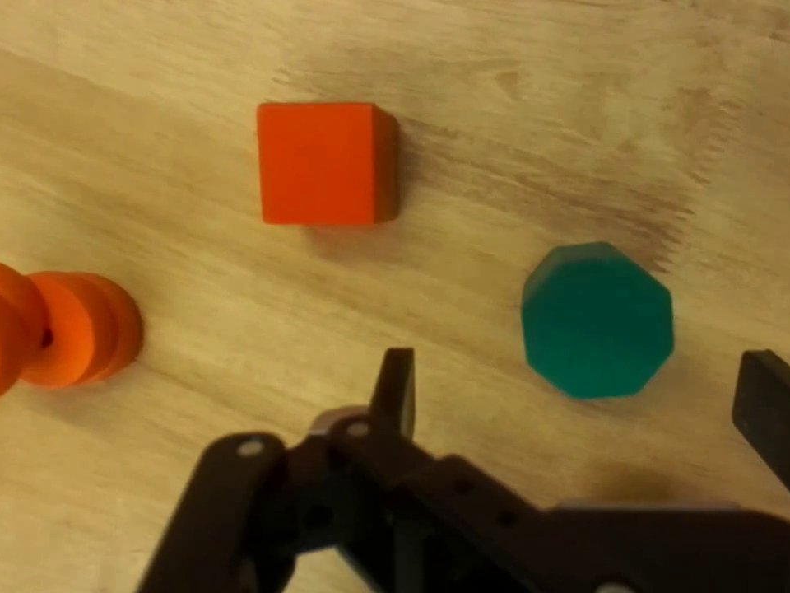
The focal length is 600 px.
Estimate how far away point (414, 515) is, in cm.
9.0
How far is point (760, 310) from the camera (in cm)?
18.5
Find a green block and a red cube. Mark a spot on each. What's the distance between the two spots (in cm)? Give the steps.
Green block: at (601, 324), depth ≈ 15.1 cm
Red cube: at (317, 165), depth ≈ 16.1 cm
Offset across the image ≈ 8.5 cm
Depth offset = 16.1 - 15.1 = 1.0 cm
Total distance = sqrt(offset across the image^2 + depth offset^2) = sqrt(8.5^2 + 1.0^2) = 8.6 cm
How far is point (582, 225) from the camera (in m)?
0.19
